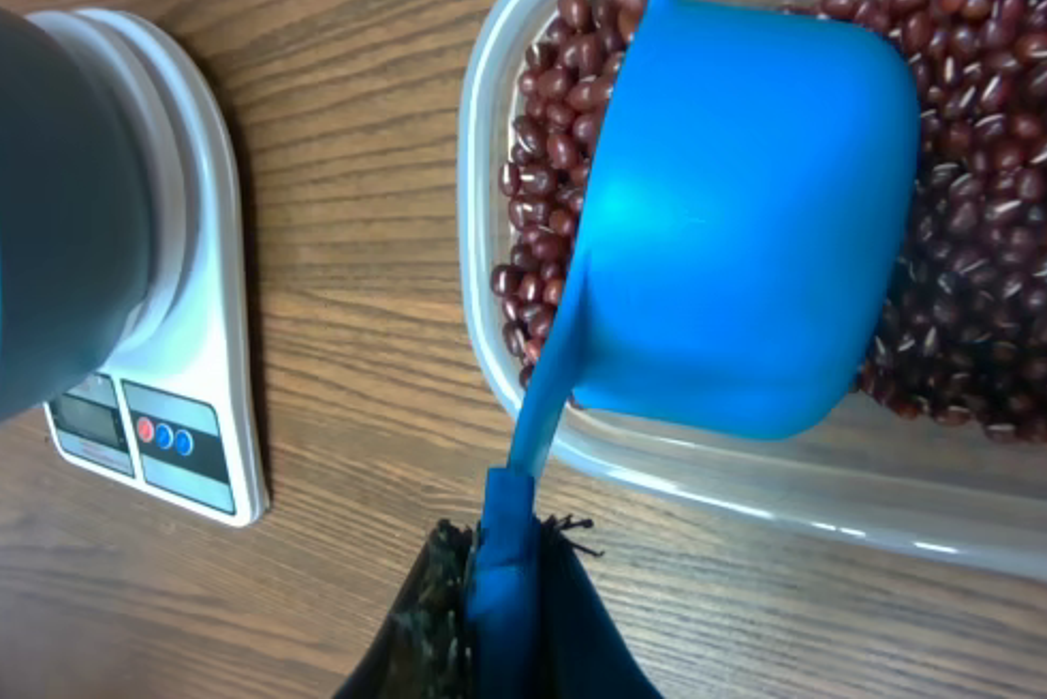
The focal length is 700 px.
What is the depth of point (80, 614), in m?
0.424
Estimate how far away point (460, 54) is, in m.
0.230
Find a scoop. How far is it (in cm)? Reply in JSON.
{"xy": [753, 165], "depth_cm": 10.8}
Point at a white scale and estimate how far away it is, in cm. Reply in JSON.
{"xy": [154, 428], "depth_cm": 31.8}
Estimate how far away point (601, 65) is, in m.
0.139
